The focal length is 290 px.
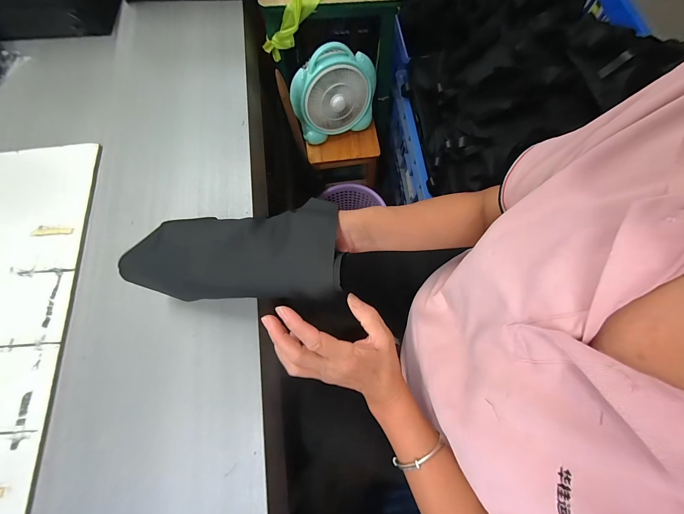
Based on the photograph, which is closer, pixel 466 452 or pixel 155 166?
pixel 466 452

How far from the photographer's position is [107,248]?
0.48 metres

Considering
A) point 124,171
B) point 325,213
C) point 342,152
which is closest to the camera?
point 325,213

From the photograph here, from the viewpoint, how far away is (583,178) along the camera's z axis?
0.716 ft

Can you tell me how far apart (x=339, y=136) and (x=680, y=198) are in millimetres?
851

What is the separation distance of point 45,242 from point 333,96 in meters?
0.69

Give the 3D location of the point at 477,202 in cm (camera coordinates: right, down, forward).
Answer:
(18.3, -7.4, 39.5)

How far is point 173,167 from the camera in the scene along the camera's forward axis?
1.762ft

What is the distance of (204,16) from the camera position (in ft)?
2.13

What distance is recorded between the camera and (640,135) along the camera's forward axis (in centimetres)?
19.0

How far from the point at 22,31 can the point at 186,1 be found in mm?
337

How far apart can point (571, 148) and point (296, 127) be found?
661 mm

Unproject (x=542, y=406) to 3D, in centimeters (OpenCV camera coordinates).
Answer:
(13.9, 10.3, 20.3)

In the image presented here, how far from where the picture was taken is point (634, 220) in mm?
157

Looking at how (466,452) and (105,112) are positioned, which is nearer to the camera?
(466,452)

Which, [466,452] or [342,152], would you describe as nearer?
[466,452]

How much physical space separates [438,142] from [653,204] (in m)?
0.73

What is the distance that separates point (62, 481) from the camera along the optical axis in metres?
0.38

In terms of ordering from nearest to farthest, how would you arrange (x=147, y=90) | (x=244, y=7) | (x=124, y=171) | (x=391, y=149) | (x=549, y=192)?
1. (x=549, y=192)
2. (x=124, y=171)
3. (x=147, y=90)
4. (x=244, y=7)
5. (x=391, y=149)

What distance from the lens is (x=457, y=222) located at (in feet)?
1.28

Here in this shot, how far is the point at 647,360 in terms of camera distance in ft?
0.52

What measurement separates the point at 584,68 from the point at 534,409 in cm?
77.9

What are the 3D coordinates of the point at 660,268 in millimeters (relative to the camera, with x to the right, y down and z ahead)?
(164, 6, 151)
